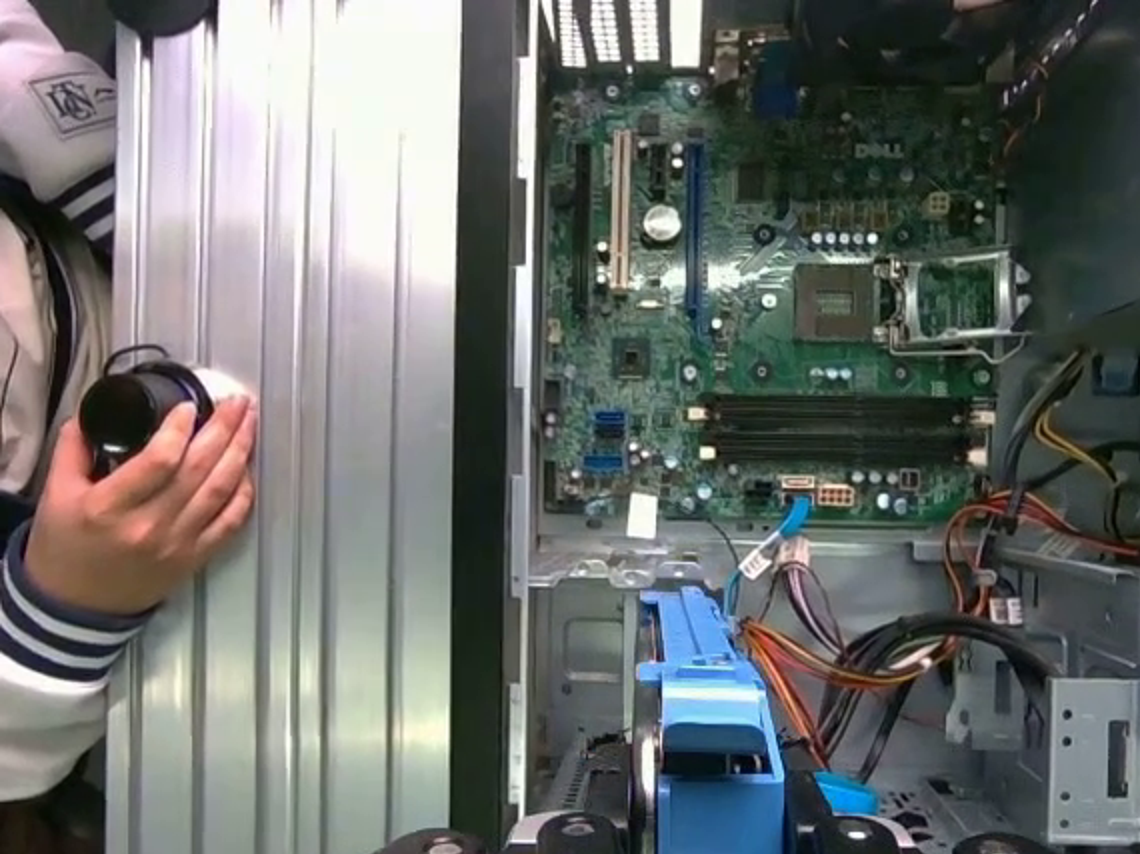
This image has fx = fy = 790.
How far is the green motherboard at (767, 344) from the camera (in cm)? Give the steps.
True span ≈ 23.3 cm
Opposite edges: (762, 518), (777, 84)
Span in the image = √((777 - 762)² + (518 - 84)²) = 434 px
Depth = focal length · true span / span in the image = 790 · 23.3 / 434 = 42.4 cm
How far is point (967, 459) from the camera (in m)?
0.407
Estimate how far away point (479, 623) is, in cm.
28.0
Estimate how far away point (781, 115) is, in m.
0.427
